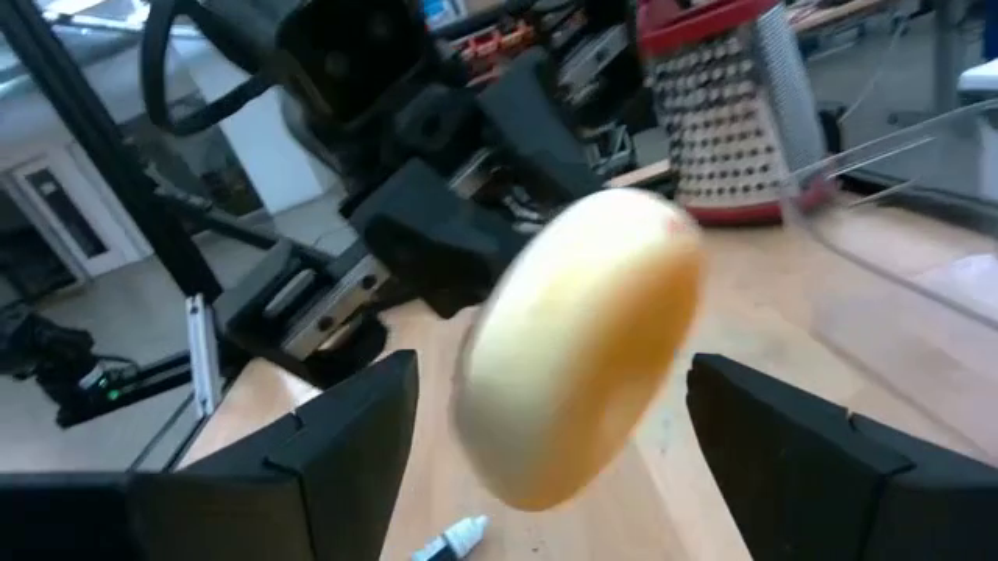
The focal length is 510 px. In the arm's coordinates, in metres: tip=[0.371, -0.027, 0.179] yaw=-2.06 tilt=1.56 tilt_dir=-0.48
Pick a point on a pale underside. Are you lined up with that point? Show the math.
Pale underside: at (585, 343)
Going straight down, the gripper lands at: (550, 369)
Gap right in the picture ≈ 0.009 m
Gap up in the picture ≈ -0.013 m, after correcting for the viewing angle (in raw pixels, the point is above the landing spot)
Picture right, in the arm's axes = (cos(yaw), sin(yaw)) = (cos(-2.06), sin(-2.06)) = (-0.470, -0.883)
Picture up, in the arm's axes = (-sin(yaw), cos(yaw)) = (0.883, -0.470)
Move = gap right × picture right + gap up × picture up = 0.009 × (-0.470, -0.883) + (-0.013) × (0.883, -0.470) = (-0.016, -0.002) m
Goal = tip + move = (0.371, -0.027) + (-0.016, -0.002) = (0.355, -0.029) m
Length of the move = √((-0.016)² + (-0.002)²) = 0.016 m
Lined up (within 0.02 m)? 0.016 < 0.02, so yes
